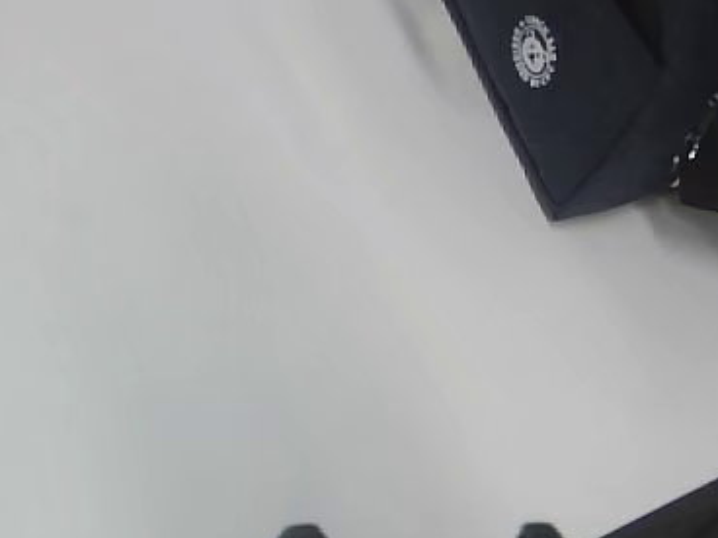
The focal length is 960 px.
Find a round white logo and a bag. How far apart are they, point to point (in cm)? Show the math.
Round white logo: at (531, 36), depth ≈ 48.1 cm
Bag: at (619, 22), depth ≈ 42.1 cm
Offset across the image ≈ 3.3 cm
Depth offset = 48.1 − 42.1 = 6.0 cm
Straight-line distance = √(offset across the image² + depth offset²) = √(3.3² + 6.0²) = 6.8 cm
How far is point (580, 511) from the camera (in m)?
0.484
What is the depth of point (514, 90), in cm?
51.5
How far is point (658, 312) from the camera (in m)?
0.523
